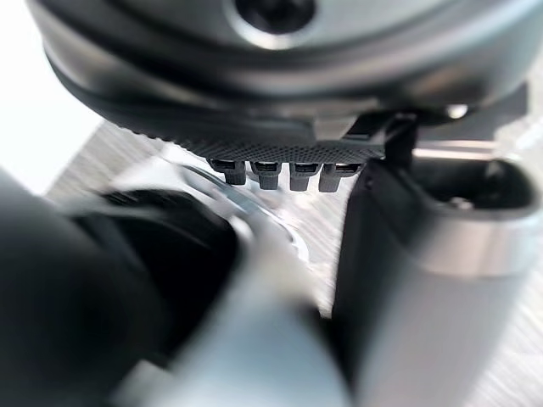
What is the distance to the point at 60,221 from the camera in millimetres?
92

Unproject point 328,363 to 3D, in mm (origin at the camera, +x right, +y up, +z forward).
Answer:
(11, -37, 64)

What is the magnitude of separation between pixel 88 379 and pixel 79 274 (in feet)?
0.114

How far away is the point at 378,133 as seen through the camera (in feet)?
0.167

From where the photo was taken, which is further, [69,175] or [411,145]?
[69,175]

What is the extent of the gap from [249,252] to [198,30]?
92 mm

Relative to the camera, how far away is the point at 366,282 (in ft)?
0.182

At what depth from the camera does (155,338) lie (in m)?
0.089

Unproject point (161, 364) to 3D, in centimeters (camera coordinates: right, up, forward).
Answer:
(-4.0, -4.9, 8.4)

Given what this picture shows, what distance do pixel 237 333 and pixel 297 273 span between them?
3.2cm

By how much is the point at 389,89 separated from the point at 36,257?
0.104m

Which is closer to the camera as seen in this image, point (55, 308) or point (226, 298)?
point (55, 308)

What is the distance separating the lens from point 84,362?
0.079 meters

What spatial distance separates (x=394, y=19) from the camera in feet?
0.116

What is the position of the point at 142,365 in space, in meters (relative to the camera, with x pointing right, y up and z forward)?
(-0.046, -0.049, 0.084)

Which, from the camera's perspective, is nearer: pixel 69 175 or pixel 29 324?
pixel 29 324

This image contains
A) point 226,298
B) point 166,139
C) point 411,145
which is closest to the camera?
point 411,145

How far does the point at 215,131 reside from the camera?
0.180ft

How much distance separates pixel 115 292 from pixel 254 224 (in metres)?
0.065

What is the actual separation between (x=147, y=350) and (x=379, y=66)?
10.2 cm

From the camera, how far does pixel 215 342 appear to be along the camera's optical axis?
9.1cm

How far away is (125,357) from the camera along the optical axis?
85mm

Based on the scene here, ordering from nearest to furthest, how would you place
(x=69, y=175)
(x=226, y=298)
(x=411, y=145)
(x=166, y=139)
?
(x=411, y=145) → (x=166, y=139) → (x=226, y=298) → (x=69, y=175)
